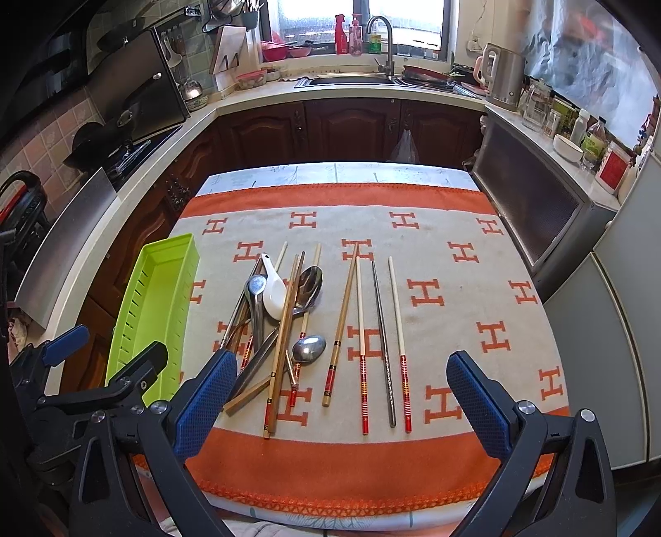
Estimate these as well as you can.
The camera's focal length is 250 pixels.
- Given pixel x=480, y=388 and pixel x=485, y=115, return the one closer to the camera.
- Pixel x=480, y=388
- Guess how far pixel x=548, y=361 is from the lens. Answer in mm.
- 265 millimeters
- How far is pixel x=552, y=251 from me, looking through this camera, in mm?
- 544 millimeters
